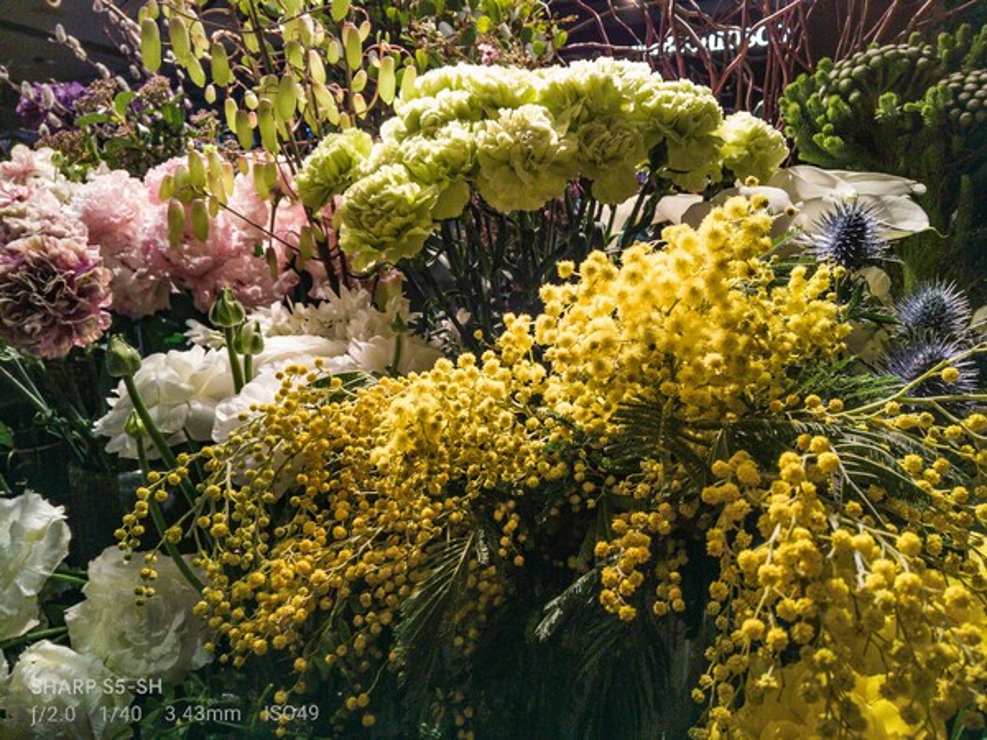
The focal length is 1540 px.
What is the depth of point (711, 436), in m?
0.58
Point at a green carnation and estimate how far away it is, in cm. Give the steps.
Pixel: (477, 86)
Opposite edges: (402, 94), (535, 87)
Size in the image = sqrt((535 - 402)^2 + (94 - 87)^2) = 133 px
Real size: about 6.0 cm
Depth = focal length * real size / size in the image = 1540 * 6.0 / 133 = 69.5 cm
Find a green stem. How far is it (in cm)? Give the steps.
Pixel: (157, 436)
Opposite edges: (124, 377), (193, 504)
Size in the image = sqrt((193 - 124)^2 + (504 - 377)^2) = 145 px
Real size: about 6.3 cm
Depth = focal length * real size / size in the image = 1540 * 6.3 / 145 = 66.9 cm
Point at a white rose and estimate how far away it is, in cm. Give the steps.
Pixel: (135, 625)
Opposite edges: (84, 586), (204, 663)
Size in the image = sqrt((204 - 84)^2 + (663 - 586)^2) = 143 px
Real size: about 6.5 cm
Depth = focal length * real size / size in the image = 1540 * 6.5 / 143 = 70.0 cm
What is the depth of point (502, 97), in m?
0.70
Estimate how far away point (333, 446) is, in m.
0.64
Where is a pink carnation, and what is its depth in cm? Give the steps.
Pixel: (221, 249)
Opposite edges: (145, 183), (290, 288)
Size in the image = sqrt((290 - 145)^2 + (288 - 183)^2) = 179 px
Real size: about 9.1 cm
Depth = focal length * real size / size in the image = 1540 * 9.1 / 179 = 78.3 cm
